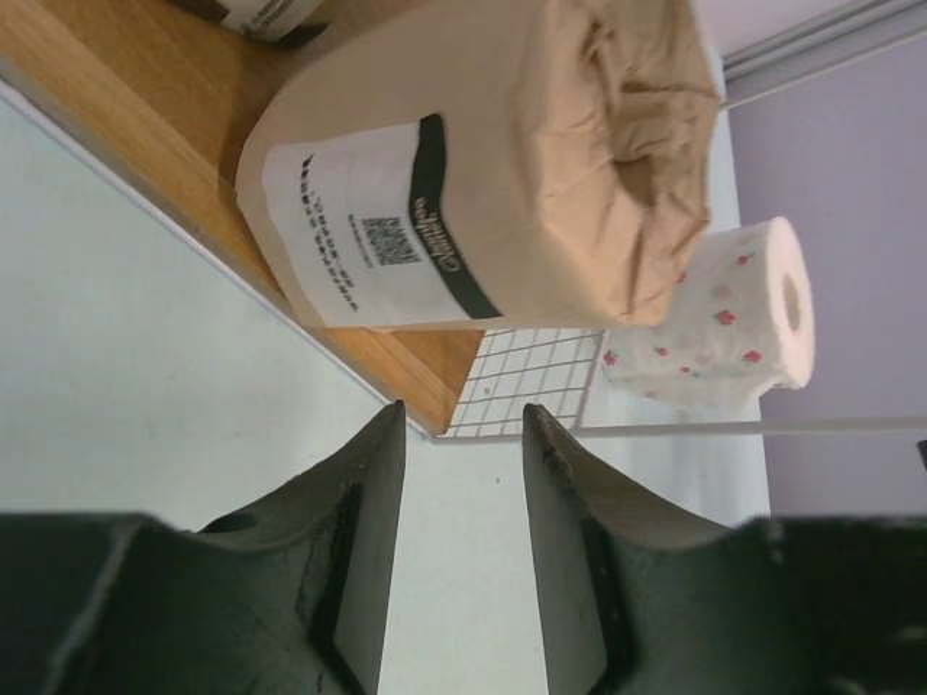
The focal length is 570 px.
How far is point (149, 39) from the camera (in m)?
0.177
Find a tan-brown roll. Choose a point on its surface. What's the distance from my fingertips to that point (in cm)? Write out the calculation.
Where the fingertips would meet: at (461, 419), depth: about 14.9 cm
Tan-brown roll: at (478, 159), depth: about 13.7 cm
Ahead = object depth - fingertip depth = 13.7 - 14.9 = -1.2 cm
Right of the fingertips: about 0.4 cm
Down from the fingertips: about -6.4 cm
Distance = sqrt(ahead^2 + right^2 + down^2) = sqrt((-1.2)^2 + 0.4^2 + (-6.4)^2) = 6.5 cm
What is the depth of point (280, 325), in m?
0.211
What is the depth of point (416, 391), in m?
0.248
